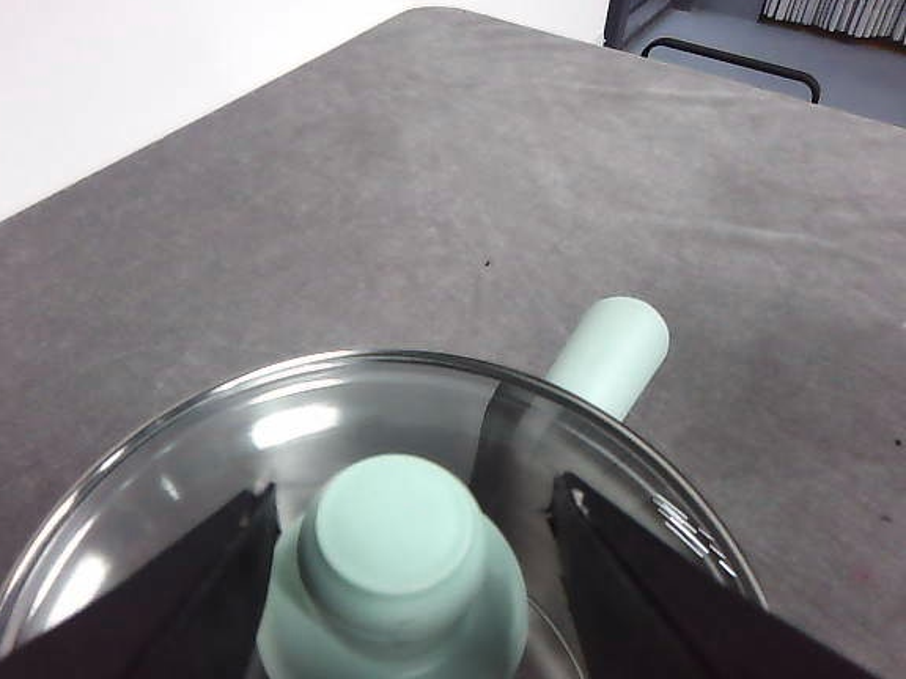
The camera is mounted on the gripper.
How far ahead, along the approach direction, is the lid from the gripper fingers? 71 mm.
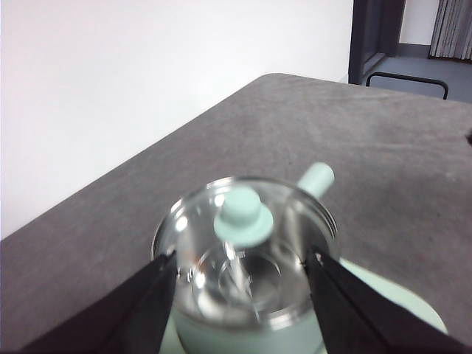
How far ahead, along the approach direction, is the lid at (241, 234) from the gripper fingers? 127 mm.
